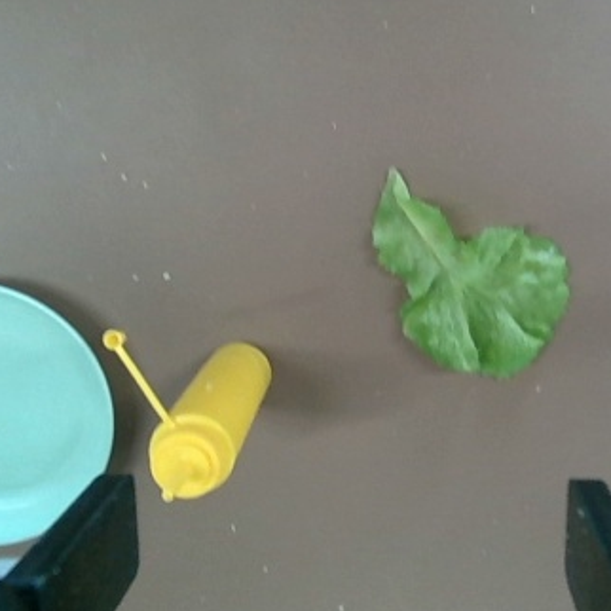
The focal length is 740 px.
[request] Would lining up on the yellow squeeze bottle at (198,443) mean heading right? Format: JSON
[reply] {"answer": false}
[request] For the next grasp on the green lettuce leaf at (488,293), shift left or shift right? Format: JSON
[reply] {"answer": "right"}
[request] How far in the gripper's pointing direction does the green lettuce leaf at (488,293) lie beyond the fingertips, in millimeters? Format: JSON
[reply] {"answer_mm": 364}
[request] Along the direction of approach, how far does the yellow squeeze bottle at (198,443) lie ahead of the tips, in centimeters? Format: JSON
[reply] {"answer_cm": 22.5}
